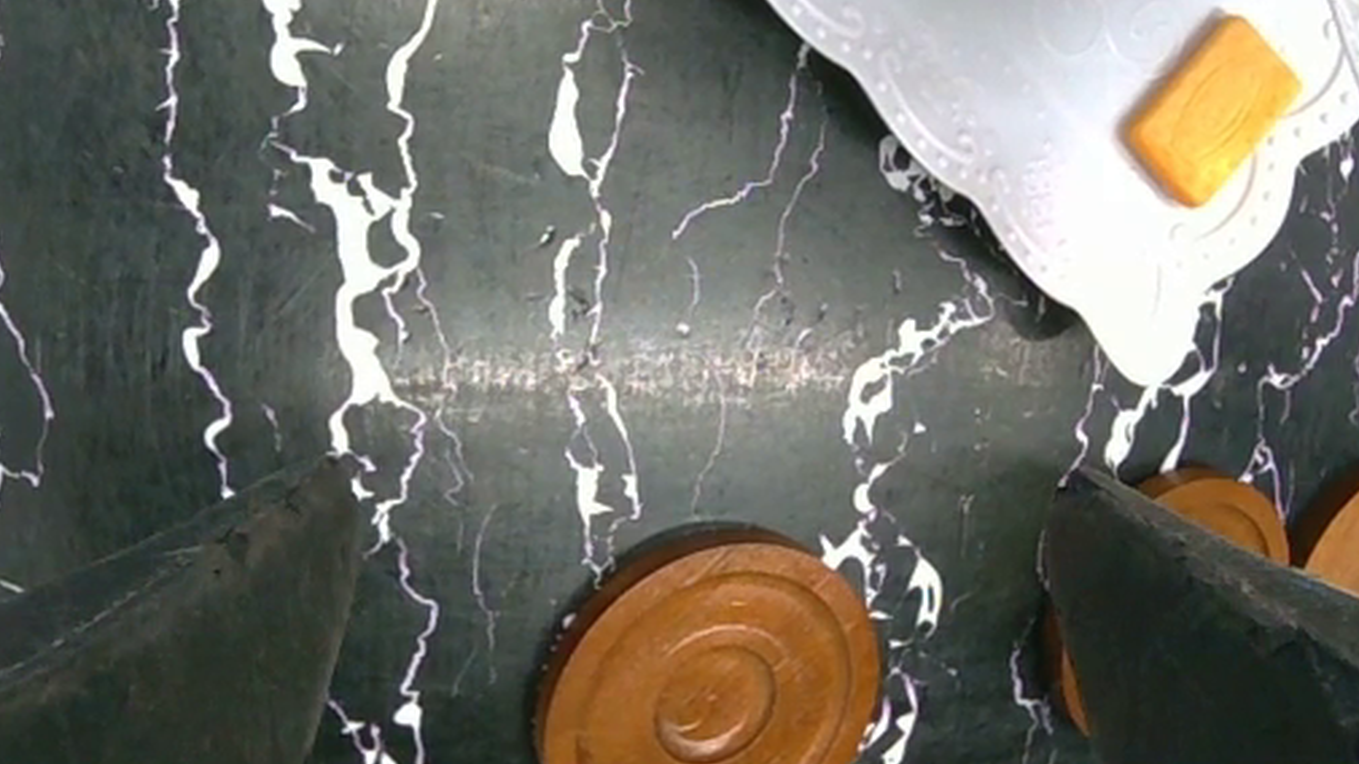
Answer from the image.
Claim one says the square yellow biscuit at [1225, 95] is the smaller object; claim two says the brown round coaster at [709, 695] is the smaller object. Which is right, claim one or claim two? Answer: claim one
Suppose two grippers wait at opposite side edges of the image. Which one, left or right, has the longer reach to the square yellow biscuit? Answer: left
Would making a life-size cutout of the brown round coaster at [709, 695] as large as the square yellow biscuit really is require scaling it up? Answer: no
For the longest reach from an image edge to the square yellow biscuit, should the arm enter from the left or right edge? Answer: left
